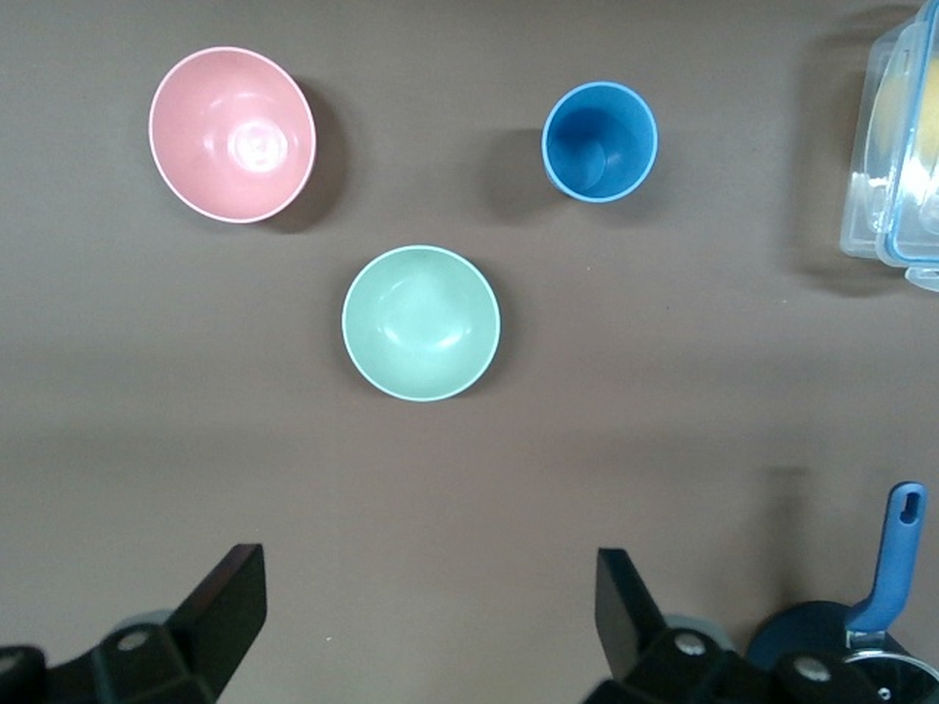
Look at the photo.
Please state the horizontal and vertical adjustment that aligns the gripper's axis with the blue cup @ (597, 135).
120 mm right and 208 mm up in the end effector's frame.
The blue cup @ (597, 135) — how far ahead of the fingertips along the approach axis?
It's 343 mm.
